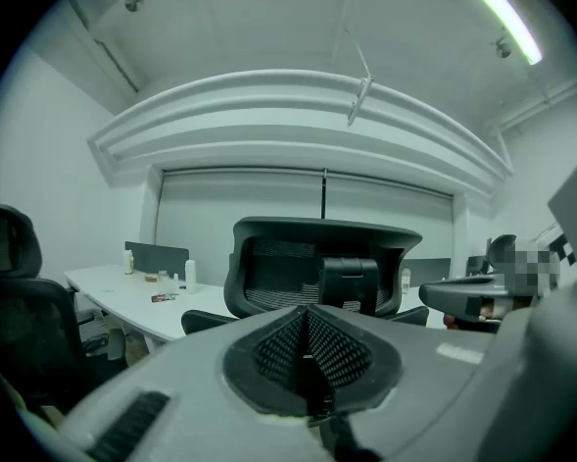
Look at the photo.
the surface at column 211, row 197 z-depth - 1.28 metres.
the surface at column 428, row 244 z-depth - 1.21 metres.
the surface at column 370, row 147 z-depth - 1.07 metres.
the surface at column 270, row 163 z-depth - 1.25 metres.
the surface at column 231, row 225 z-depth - 1.26 metres.
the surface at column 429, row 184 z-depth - 1.15 metres.
